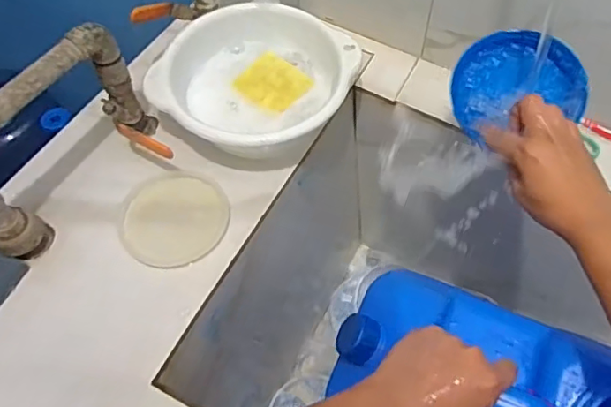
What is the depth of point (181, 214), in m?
0.57
